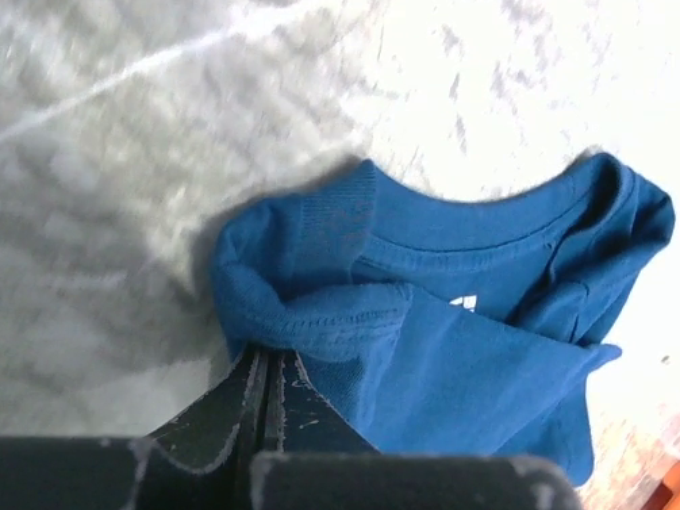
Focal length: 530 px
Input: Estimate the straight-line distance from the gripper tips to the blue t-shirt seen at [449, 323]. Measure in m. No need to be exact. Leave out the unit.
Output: 0.08
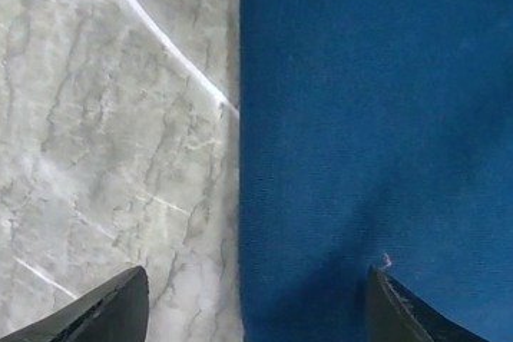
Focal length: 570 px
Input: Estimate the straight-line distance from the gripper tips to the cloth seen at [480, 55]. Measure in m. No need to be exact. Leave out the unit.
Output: 0.09
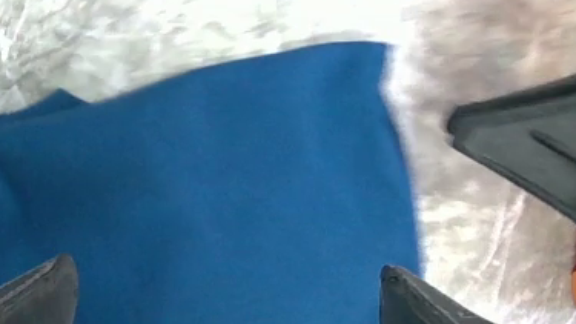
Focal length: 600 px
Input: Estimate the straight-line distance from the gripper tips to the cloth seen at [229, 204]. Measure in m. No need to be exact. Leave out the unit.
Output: 0.13
